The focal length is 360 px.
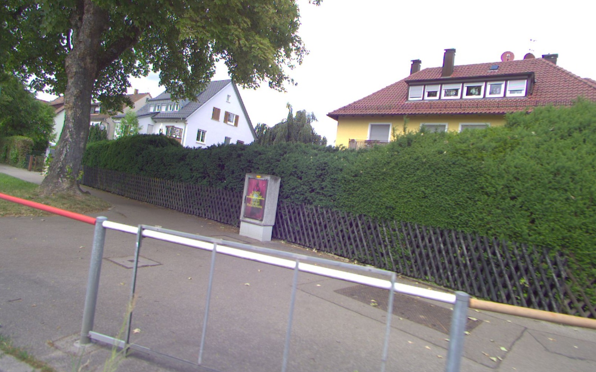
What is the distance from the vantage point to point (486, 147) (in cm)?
599

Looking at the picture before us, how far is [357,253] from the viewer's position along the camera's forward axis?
7030mm

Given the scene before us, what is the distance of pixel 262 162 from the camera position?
9146 mm

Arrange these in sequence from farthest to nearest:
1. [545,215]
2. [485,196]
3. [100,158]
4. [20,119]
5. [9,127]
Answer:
[9,127]
[20,119]
[100,158]
[485,196]
[545,215]

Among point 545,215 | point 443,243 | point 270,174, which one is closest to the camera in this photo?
point 545,215

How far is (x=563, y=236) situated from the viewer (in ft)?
16.5

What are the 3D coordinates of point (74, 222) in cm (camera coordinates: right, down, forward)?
(-479, 75, 773)

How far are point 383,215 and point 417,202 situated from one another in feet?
2.23

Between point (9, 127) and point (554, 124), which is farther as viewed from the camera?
point (9, 127)

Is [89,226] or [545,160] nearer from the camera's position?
[545,160]

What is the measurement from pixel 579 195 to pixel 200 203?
8841mm

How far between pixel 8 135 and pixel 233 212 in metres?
31.5

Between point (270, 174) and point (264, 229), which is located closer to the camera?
point (264, 229)

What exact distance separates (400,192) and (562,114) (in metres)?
2.78

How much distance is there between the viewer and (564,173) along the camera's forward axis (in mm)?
5115

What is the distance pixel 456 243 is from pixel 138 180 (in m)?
11.3

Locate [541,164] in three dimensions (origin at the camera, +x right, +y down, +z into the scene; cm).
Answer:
(353, -30, 535)

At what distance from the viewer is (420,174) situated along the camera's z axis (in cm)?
641

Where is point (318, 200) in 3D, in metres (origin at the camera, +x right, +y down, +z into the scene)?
(0.44, 0.29, 7.89)

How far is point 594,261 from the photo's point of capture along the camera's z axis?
4964 mm

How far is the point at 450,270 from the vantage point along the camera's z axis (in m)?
5.98

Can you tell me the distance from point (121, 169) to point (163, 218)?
6.13 metres

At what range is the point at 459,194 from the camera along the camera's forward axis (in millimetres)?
5981
